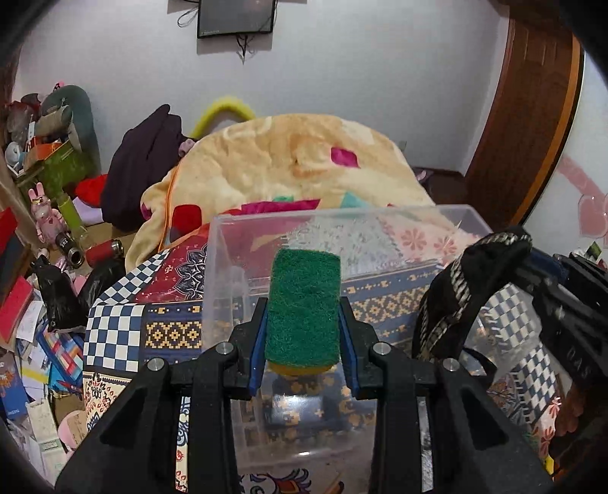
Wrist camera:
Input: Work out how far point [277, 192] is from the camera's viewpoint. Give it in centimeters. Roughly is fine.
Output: 53 centimeters from the camera.
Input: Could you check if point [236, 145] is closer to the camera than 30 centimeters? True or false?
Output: false
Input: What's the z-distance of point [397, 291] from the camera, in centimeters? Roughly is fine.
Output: Its depth is about 22 centimeters.
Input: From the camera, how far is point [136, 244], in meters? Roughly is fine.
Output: Around 0.39 meters.
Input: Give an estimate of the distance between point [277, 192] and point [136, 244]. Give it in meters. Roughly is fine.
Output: Estimated: 0.34 meters.
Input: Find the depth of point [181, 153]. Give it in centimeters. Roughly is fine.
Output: It's roughly 65 centimeters from the lens.
